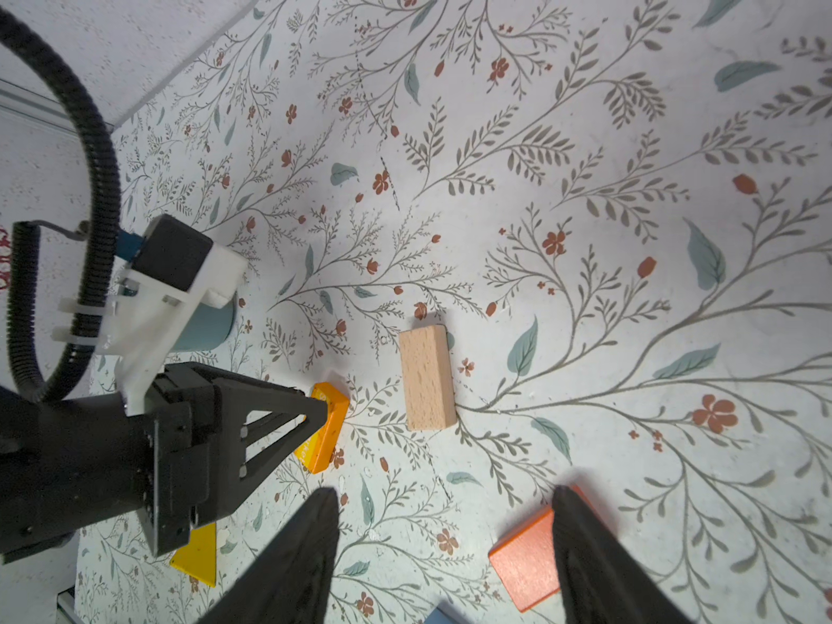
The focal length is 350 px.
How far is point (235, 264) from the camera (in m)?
0.20
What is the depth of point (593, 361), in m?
0.19
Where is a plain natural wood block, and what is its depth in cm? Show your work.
Location: (429, 393)
Opposite edges: (403, 380), (451, 376)
Apparent span = sqrt((451 - 403)**2 + (380 - 376)**2) = 48 px
Real span ~ 3.2 cm
Distance from the camera = focal length * real span / apparent span = 350 * 3.2 / 48 = 23.3 cm
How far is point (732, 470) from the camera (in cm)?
15.4
